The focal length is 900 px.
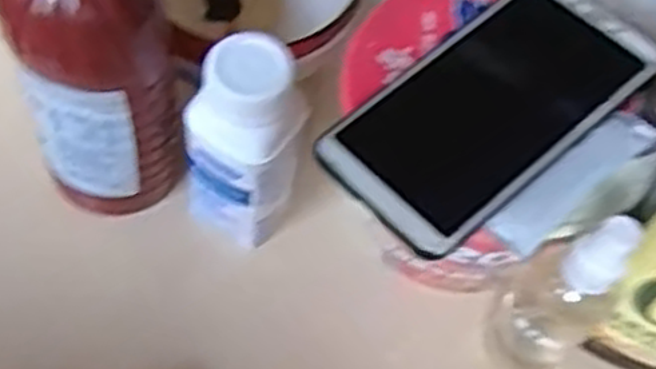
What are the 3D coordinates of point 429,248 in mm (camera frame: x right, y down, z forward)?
(41, 27, 387)

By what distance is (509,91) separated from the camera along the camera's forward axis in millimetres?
430

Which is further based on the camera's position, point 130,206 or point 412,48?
point 130,206

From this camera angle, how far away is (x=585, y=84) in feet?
1.418

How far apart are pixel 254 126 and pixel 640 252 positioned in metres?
0.170

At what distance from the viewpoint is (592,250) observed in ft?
1.251

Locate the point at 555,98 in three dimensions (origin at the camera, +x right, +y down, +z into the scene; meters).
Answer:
(0.101, -0.039, 0.430)

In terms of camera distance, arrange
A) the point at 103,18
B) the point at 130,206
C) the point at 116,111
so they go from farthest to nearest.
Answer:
the point at 130,206 → the point at 116,111 → the point at 103,18

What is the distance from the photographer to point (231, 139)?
0.416 m

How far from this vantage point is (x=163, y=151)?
0.470 metres

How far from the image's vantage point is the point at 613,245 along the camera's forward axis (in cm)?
37.6

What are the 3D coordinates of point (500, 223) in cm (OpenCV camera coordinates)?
(7.1, 1.7, 39.7)

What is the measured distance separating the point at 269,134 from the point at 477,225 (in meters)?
0.100

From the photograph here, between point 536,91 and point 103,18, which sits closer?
point 103,18

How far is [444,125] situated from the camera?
42.1 centimetres

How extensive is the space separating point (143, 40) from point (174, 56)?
0.261 feet

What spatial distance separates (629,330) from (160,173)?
24.6 centimetres

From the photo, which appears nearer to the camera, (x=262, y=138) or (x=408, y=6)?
(x=262, y=138)

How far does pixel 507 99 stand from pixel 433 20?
2.38 inches

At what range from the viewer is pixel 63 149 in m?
0.463

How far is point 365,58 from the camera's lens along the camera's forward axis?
0.442m

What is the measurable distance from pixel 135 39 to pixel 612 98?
21.6 cm

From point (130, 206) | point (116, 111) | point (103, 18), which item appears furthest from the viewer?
point (130, 206)
